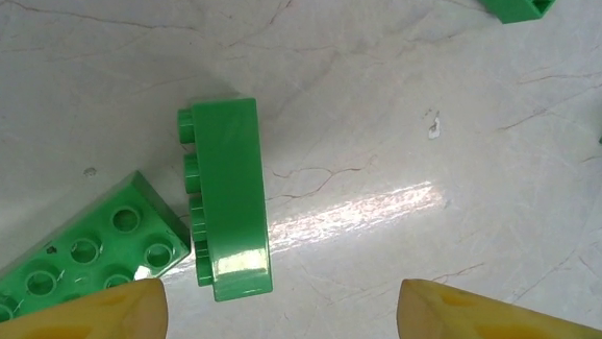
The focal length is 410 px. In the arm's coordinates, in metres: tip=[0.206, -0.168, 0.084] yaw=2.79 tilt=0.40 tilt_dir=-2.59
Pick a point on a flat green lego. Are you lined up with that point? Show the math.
Flat green lego: at (82, 255)
Spot straight below the gripper: (251, 241)
Gap right in the image ≈ -0.053 m
Gap up in the image ≈ -0.004 m
Image right, in the arm's axes = (cos(yaw), sin(yaw)) = (cos(2.79), sin(2.79)) = (-0.939, 0.344)
Image up, in the arm's axes = (-sin(yaw), cos(yaw)) = (-0.344, -0.939)
Move = gap right × image right + gap up × image up = -0.053 × (-0.939, 0.344) + (-0.004) × (-0.344, -0.939) = (0.051, -0.014) m
Target = tip + move = (0.206, -0.168) + (0.051, -0.014) = (0.257, -0.182) m
Length of the move = √(0.051² + (-0.014)²) = 0.053 m
Lined up (within 0.02 m)? 0.053 ≥ 0.02, so no
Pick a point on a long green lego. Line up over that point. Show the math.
Long green lego: at (225, 197)
Spot straight below the gripper: (251, 241)
Gap right in the image ≈ -0.009 m
Gap up in the image ≈ 0.015 m
Image right, in the arm's axes = (cos(yaw), sin(yaw)) = (cos(2.79), sin(2.79)) = (-0.939, 0.344)
Image up, in the arm's axes = (-sin(yaw), cos(yaw)) = (-0.344, -0.939)
Move = gap right × image right + gap up × image up = -0.009 × (-0.939, 0.344) + 0.015 × (-0.344, -0.939) = (0.003, -0.017) m
Target = tip + move = (0.206, -0.168) + (0.003, -0.017) = (0.209, -0.185) m
Length of the move = √(0.003² + (-0.017)²) = 0.017 m
Lined up already (within 0.02 m)? 0.017 < 0.02, so yes
